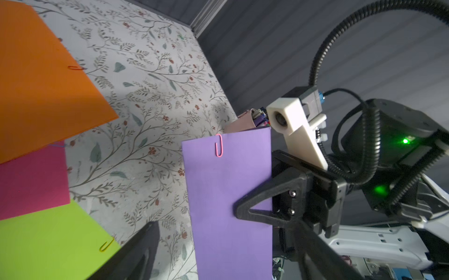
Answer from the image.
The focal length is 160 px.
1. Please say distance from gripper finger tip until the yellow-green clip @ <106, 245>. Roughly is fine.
Roughly 9 in.
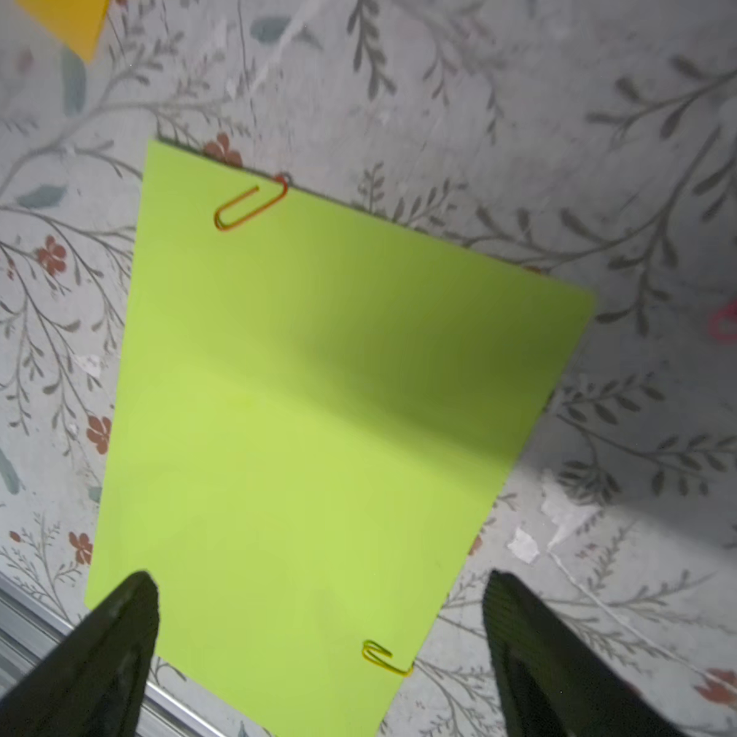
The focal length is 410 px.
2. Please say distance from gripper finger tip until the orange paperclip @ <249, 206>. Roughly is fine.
Roughly 4 in.
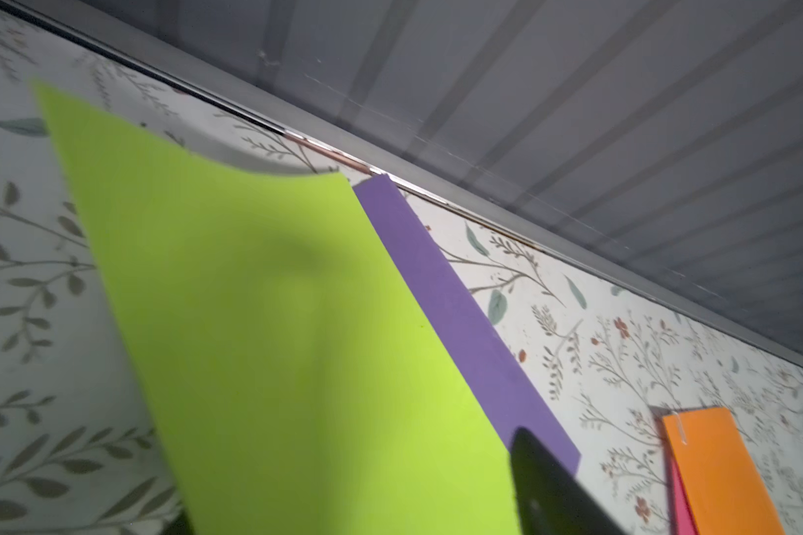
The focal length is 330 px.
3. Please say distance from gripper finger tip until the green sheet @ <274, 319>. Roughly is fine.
Roughly 3 in.
